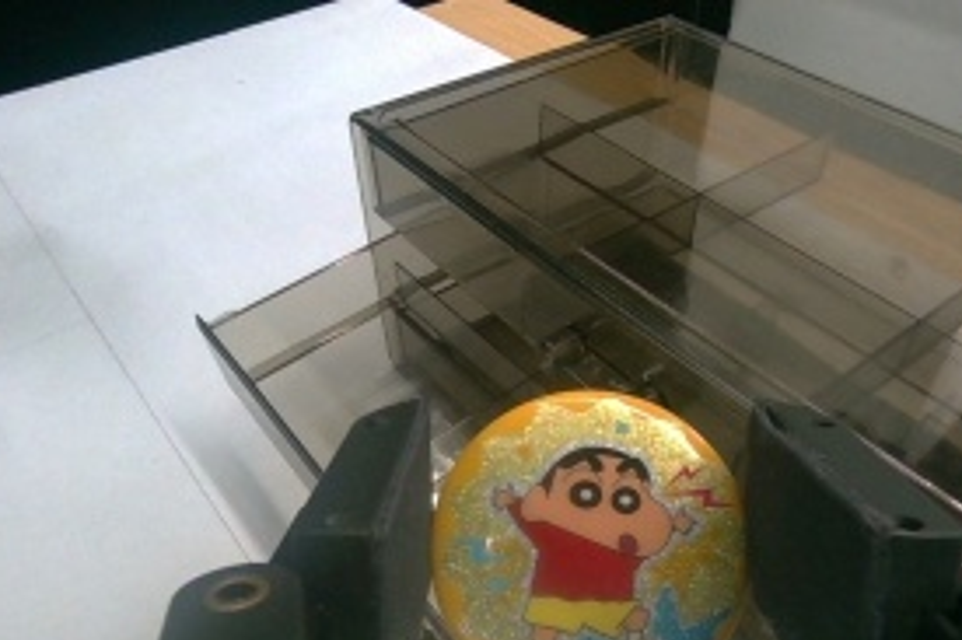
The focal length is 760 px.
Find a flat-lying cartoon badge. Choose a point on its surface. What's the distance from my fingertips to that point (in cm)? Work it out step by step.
Where the fingertips would meet: pixel (583, 463), depth: about 11.2 cm
Flat-lying cartoon badge: pixel (589, 554), depth: about 8.5 cm
Forward = object depth - fingertip depth = 8.5 - 11.2 = -2.7 cm
Right of the fingertips: about -0.1 cm
Down from the fingertips: about 0.9 cm
Distance = sqrt(forward^2 + right^2 + down^2) = sqrt((-2.7)^2 + (-0.1)^2 + 0.9^2) = 2.8 cm
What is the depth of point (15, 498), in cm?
25.8
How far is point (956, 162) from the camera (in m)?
0.208
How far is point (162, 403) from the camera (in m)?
0.288
